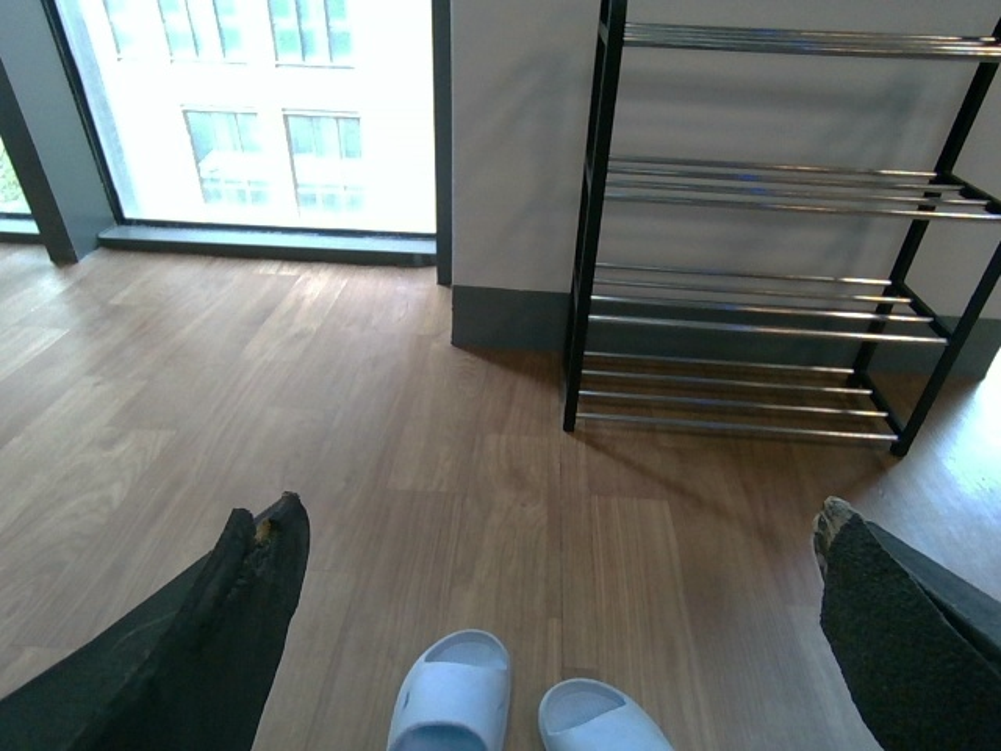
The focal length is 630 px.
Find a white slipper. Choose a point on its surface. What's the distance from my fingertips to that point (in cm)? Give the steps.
Where the fingertips would meet: at (554, 513), depth ≈ 10.2 cm
White slipper: at (454, 700), depth ≈ 50.9 cm
Ahead = object depth - fingertip depth = 50.9 - 10.2 = 40.7 cm
Right of the fingertips ≈ -4.6 cm
Down from the fingertips ≈ 24.0 cm
Straight-line distance = √(ahead² + right² + down²) = √(40.7² + (-4.6)² + 24.0²) = 47.5 cm
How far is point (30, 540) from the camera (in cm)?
72.0
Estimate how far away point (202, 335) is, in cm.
111.4
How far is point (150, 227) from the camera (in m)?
1.53
